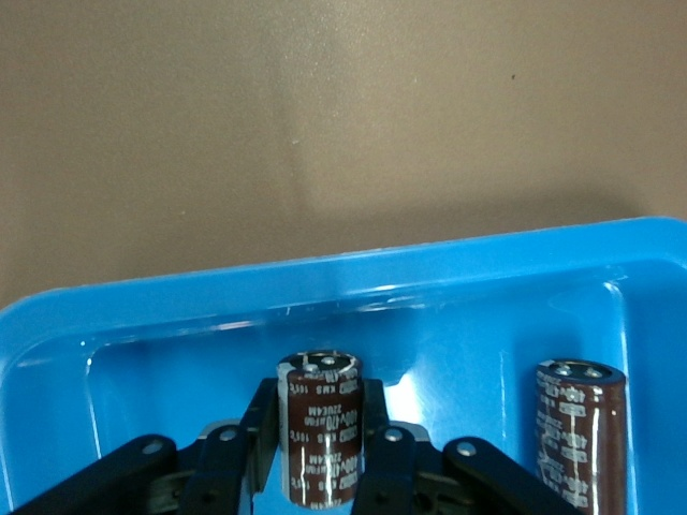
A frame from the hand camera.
The electrolytic capacitor at pixel (x=320, y=433) lies at roughly 135 millimeters from the camera.
The nearer to the camera, of the tray at pixel (x=322, y=268) and pixel (x=479, y=418), is the tray at pixel (x=322, y=268).
A string stretched from the electrolytic capacitor at pixel (x=320, y=433) to pixel (x=527, y=335) would measure 92 millimeters.
The camera sees pixel (x=277, y=486) at a depth of 163 millimeters.
